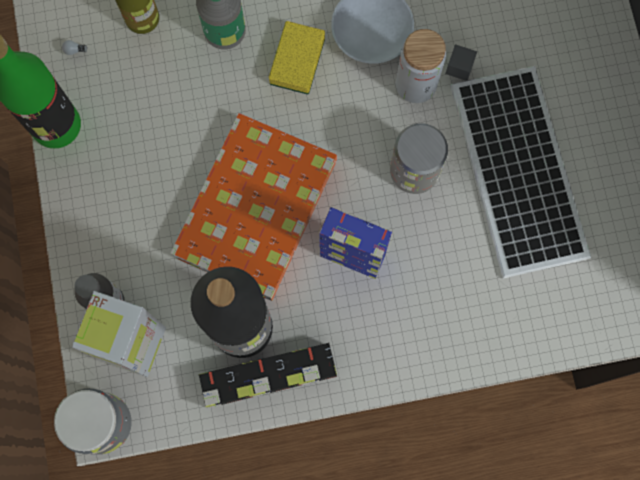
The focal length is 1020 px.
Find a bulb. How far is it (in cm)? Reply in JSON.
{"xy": [73, 47], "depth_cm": 152.5}
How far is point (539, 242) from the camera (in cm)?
145.9
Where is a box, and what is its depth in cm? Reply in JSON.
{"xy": [267, 375], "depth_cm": 139.7}
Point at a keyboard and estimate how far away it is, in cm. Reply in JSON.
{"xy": [519, 172], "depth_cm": 148.2}
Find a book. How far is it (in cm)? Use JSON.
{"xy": [255, 203], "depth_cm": 145.8}
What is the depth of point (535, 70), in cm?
151.9
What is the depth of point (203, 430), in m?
1.421
